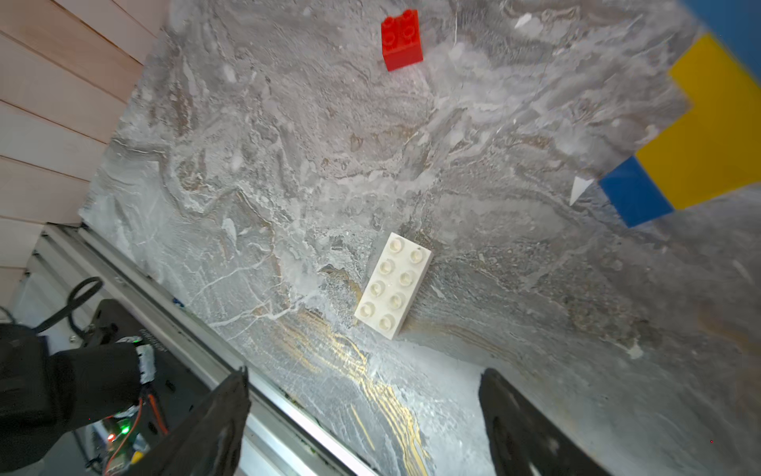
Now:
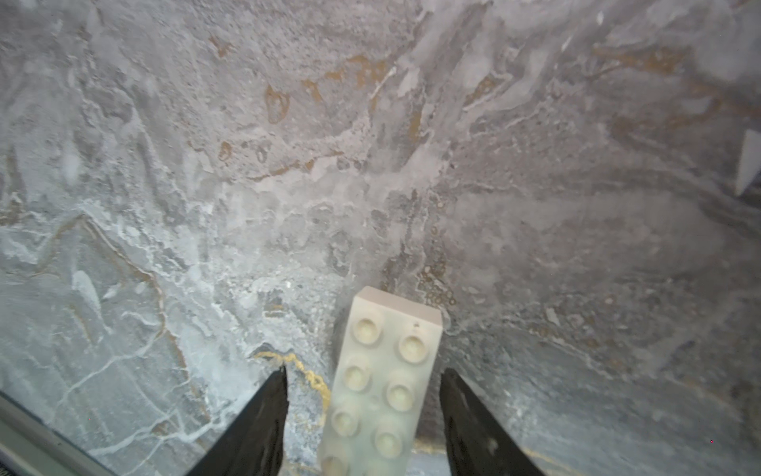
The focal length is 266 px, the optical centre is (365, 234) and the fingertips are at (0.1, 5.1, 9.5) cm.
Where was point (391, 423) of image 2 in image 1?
[399, 292]
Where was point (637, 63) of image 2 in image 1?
[529, 142]
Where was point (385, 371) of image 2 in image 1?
[400, 266]
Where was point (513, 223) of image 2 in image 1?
[467, 210]
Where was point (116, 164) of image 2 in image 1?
[262, 163]
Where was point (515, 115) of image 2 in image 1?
[472, 159]
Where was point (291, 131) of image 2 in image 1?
[361, 156]
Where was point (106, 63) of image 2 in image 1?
[268, 113]
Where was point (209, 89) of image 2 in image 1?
[321, 131]
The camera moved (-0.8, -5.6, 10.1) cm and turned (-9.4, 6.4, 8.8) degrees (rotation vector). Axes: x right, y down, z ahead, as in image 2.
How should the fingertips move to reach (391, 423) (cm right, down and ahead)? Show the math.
Match in image 1: (399, 292)
Lens distortion: small
With the camera's turn undone = (399, 292) rotated by (9.4, -6.4, -8.8) degrees = (374, 244)
Disparity in y = 244 - 423 = -179 px
Pixels from centre = 244 - 234 = 10 px
Depth = (focal length × move down - pixels from centre × move ahead) / disparity = (266 × (-5.6) - 10 × 10.1) / (-179) = (-1489.6 - 101) / (-179) = -1590.6 / (-179) = 8.9 cm
Right of the camera ≈ 0.9 cm
Down from the camera ≈ 5.9 cm
Offset = (right, down, depth) - fingertips = (0.9, 5.9, 8.9) - (0.1, 5.1, 9.5) = (0.8, 0.8, -0.6) cm
Would closing now pinch that exact spot? yes
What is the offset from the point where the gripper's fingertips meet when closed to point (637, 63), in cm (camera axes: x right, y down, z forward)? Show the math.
Match in image 1: (529, 142)
Lens distortion: small
With the camera's turn undone = (529, 142) rotated by (9.4, -6.4, -8.8) degrees = (482, 74)
Disparity in x = 482 - 637 = -155 px
Pixels from centre = 482 - 365 = 117 px
Depth = (focal length × move right - pixels from centre × move ahead) / disparity = (266 × (-0.8) - 117 × 10.1) / (-155) = (-212.8 - 1181.7) / (-155) = -1394.5 / (-155) = 9.0 cm
Right of the camera ≈ 9.2 cm
Down from the camera ≈ -5.4 cm
Offset = (right, down, depth) - fingertips = (9.2, -5.4, 9.0) - (0.1, 5.1, 9.5) = (9.1, -10.5, -0.5) cm
Would closing now pinch that exact spot? no
